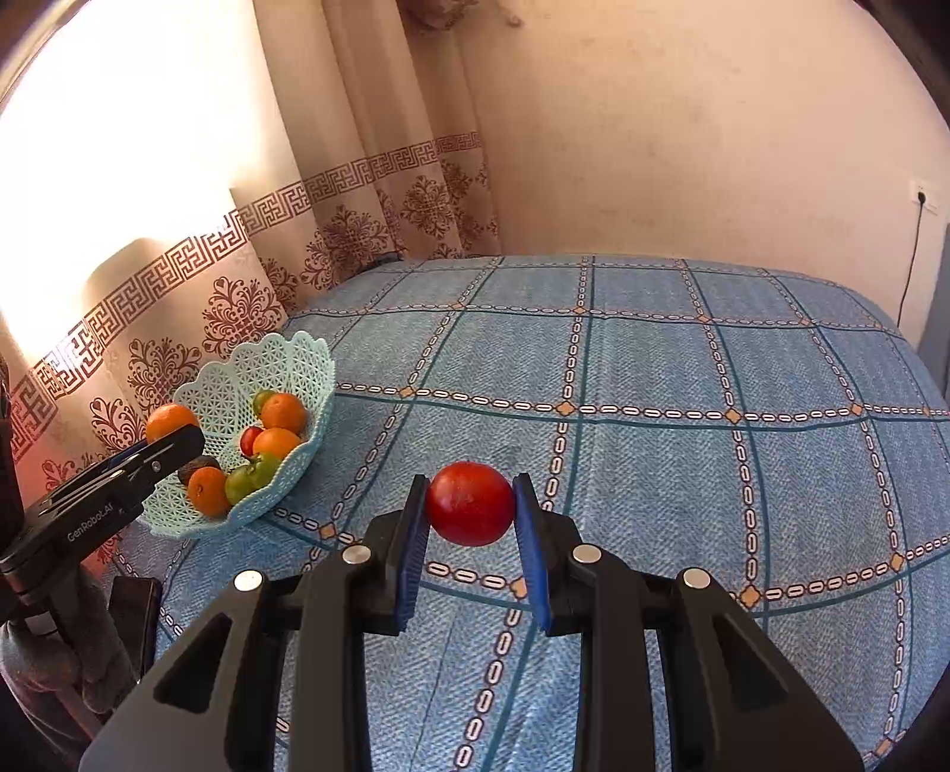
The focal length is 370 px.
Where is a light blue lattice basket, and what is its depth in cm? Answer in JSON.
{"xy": [298, 366], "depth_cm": 30.9}
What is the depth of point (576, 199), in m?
0.911
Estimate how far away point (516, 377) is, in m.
0.287
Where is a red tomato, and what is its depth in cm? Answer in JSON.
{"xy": [469, 502], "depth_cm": 10.5}
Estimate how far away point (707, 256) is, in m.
0.849
